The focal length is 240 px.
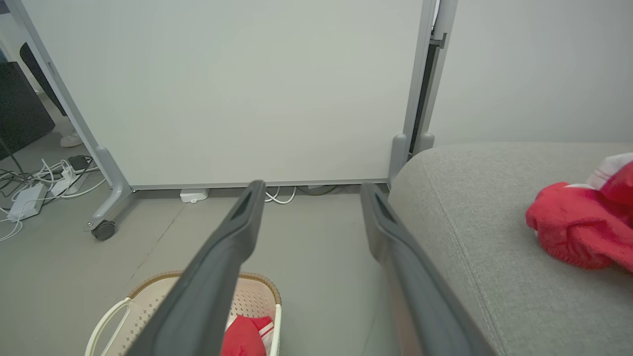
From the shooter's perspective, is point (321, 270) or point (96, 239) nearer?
point (321, 270)

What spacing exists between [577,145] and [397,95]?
37.7 centimetres

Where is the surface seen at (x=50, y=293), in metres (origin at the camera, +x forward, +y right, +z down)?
(0.604, -0.714, 0.318)

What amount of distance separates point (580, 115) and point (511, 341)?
2.631 ft

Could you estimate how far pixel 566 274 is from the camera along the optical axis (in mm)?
207

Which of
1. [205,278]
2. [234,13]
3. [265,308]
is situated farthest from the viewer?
[234,13]

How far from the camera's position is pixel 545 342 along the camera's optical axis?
6.90 inches

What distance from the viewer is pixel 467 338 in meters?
0.050

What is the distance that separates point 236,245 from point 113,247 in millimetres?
902

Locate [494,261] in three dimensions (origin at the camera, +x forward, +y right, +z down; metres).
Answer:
(0.239, 0.183, 0.086)

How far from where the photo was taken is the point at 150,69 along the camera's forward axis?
616mm

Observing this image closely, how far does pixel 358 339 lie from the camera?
19.39 inches

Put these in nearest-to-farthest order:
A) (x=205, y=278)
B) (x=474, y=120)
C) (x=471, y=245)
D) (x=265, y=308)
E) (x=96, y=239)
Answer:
(x=205, y=278) → (x=471, y=245) → (x=265, y=308) → (x=474, y=120) → (x=96, y=239)

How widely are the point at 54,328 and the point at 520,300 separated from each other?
90.7 cm

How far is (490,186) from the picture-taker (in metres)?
0.319

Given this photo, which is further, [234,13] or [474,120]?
[474,120]

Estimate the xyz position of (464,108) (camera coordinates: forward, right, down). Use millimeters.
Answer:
(649, 409, -187)

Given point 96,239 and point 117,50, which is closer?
point 117,50

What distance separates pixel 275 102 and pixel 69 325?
0.746m

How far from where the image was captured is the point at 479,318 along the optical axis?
213 millimetres

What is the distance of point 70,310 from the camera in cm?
56.7

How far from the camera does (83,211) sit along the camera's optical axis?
2.860 ft

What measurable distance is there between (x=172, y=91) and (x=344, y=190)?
2.032 ft
